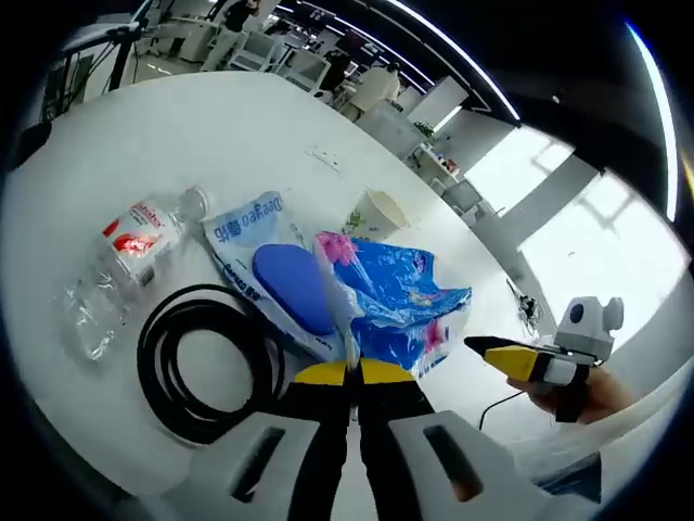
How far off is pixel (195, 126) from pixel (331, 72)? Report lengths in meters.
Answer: 2.600m
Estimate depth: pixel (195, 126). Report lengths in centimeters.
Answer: 25.9cm
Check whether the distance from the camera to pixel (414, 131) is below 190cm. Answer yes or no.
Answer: Yes
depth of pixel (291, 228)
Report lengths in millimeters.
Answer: 251mm
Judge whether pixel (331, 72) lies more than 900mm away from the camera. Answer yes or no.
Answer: Yes
